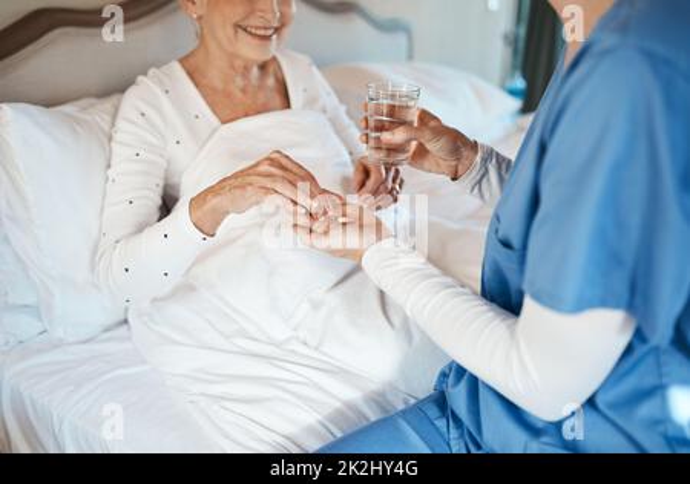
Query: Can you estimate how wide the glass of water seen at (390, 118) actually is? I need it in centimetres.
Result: 7cm
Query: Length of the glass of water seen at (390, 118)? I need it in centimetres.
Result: 12cm
